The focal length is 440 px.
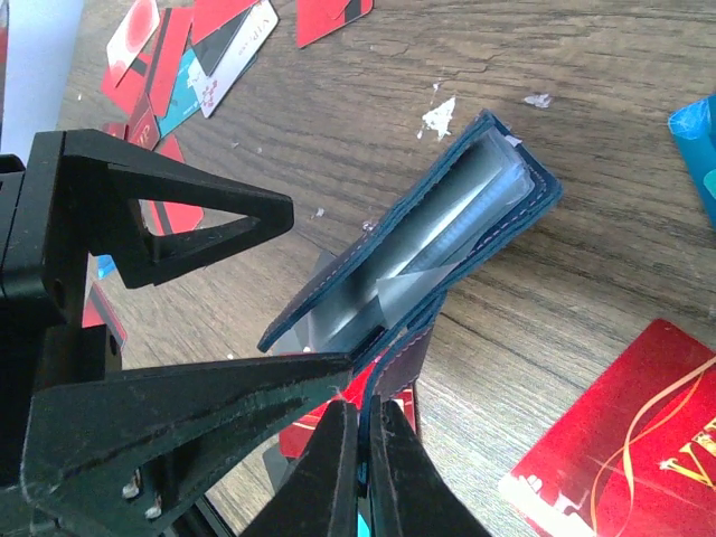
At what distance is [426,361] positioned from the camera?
18.8 cm

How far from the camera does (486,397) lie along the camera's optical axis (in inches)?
6.72

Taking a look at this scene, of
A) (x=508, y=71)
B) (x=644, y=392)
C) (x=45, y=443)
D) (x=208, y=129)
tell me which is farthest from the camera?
(x=208, y=129)

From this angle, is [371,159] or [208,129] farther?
[208,129]

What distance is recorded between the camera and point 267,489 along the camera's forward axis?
0.242m

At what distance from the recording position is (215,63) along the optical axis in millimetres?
303

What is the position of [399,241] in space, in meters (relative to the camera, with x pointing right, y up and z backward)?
(0.012, 0.008, -0.122)

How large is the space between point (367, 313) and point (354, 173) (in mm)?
110

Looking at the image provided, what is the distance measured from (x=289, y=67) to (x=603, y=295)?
210 millimetres

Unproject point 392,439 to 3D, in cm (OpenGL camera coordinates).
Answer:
(0.6, -2.9, -7.4)

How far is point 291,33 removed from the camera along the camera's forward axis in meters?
0.259

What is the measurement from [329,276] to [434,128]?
0.101m

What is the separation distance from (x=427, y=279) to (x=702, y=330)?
0.088 metres

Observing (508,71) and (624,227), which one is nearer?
(624,227)

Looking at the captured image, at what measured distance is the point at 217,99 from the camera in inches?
11.78

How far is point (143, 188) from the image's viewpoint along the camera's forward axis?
149 mm

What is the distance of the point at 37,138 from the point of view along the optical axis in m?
0.138
